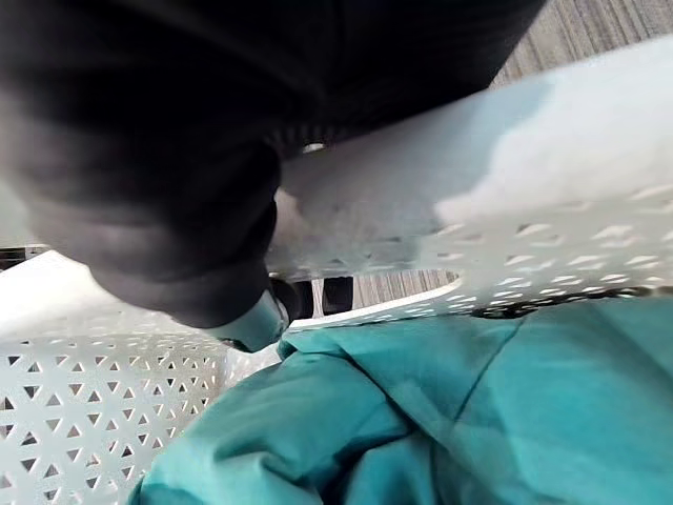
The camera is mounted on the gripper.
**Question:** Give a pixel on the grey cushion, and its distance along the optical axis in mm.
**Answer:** I can't answer that: there isn't a grey cushion in the photo.

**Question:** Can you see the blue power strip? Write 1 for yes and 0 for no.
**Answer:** 0

**Question:** Find the depth of the teal garment at (422, 411). Answer in mm. No need to be exact. Tell me briefly.
**Answer:** Its depth is about 129 mm.

**Question:** Distance from camera: which is greater, point (434, 479) or point (611, 481)? Tell me briefly.
**Answer:** Point (434, 479) is the farther one.

